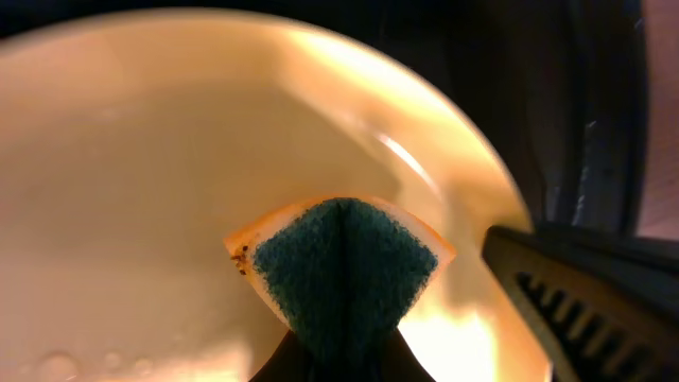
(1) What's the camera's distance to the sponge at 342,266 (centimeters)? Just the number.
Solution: 7.1
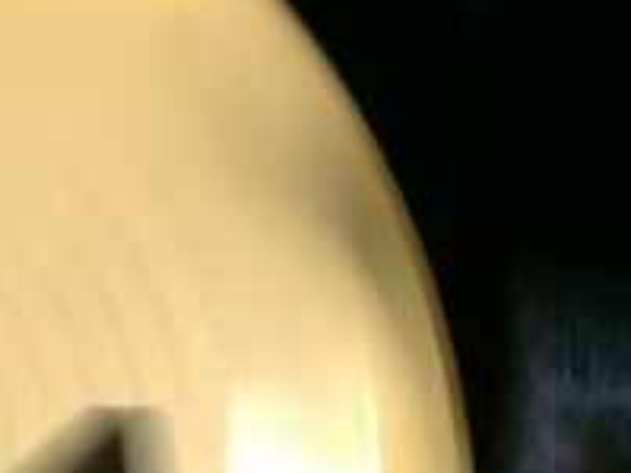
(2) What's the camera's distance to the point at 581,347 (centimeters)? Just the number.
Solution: 12.8
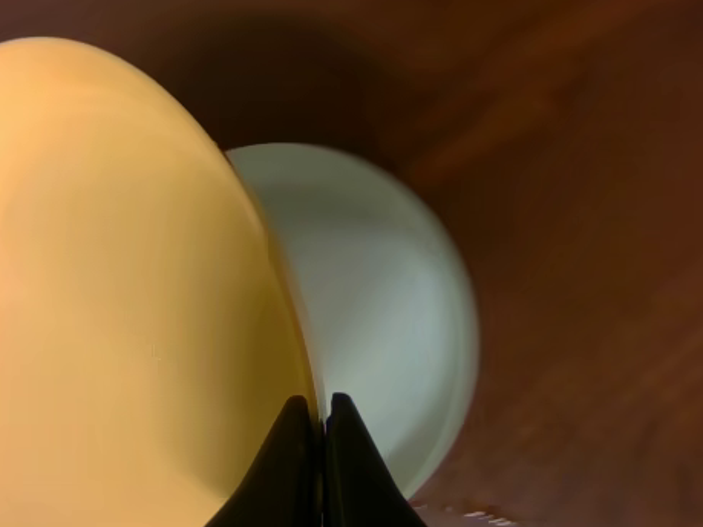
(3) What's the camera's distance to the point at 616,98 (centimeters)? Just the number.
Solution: 23.4
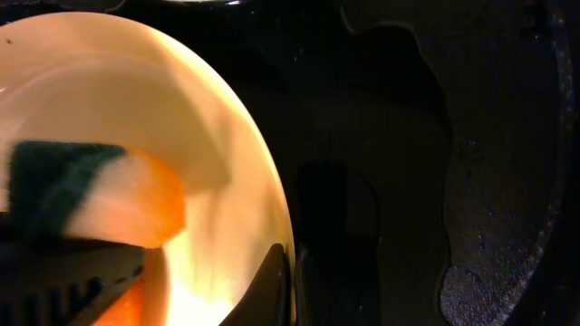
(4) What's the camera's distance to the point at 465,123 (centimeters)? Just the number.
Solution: 12.2
